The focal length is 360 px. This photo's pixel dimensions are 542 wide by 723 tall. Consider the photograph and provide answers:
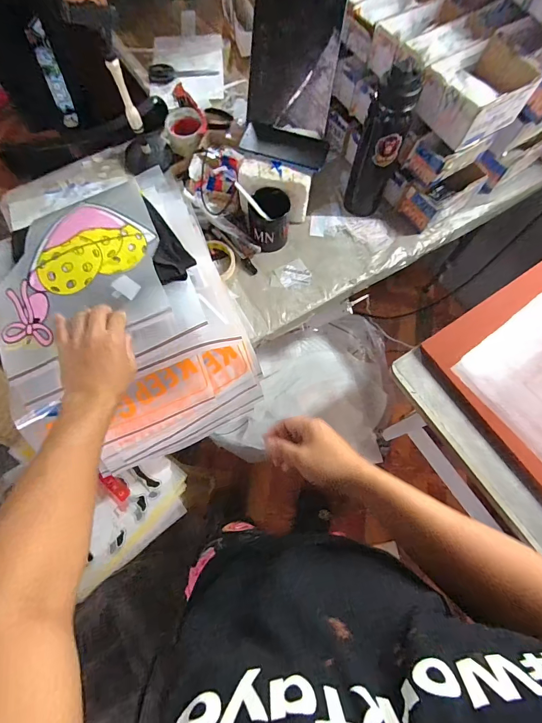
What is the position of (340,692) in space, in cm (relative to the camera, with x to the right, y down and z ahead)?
(4.0, 19.0, 20.7)

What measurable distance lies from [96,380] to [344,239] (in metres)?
0.609

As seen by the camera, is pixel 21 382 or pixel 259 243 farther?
pixel 259 243

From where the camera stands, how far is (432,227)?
0.824 m

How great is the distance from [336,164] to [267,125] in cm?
20.5

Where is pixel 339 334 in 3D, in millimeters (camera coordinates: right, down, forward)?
(199, -79, 1051)

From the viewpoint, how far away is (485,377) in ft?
1.874

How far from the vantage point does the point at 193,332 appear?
1.858 ft

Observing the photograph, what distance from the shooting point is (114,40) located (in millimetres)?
1059

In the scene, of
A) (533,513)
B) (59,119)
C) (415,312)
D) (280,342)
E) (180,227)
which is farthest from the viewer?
(415,312)

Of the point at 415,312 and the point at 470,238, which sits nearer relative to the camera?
the point at 470,238

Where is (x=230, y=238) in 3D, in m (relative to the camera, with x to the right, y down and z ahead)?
(-0.086, -0.264, 0.776)

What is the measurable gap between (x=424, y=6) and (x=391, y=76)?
0.868 ft

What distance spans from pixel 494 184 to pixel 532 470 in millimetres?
666

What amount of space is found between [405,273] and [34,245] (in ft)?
4.599

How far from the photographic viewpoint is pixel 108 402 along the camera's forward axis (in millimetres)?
442

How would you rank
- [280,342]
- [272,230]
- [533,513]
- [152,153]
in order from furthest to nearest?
[280,342] > [152,153] > [272,230] > [533,513]

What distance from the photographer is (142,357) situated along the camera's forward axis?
21.18 inches

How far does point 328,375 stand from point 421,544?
0.650 meters

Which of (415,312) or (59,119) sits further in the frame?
(415,312)

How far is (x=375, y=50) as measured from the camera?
698 millimetres

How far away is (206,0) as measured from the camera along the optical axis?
3.734ft

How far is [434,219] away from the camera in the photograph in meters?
0.812
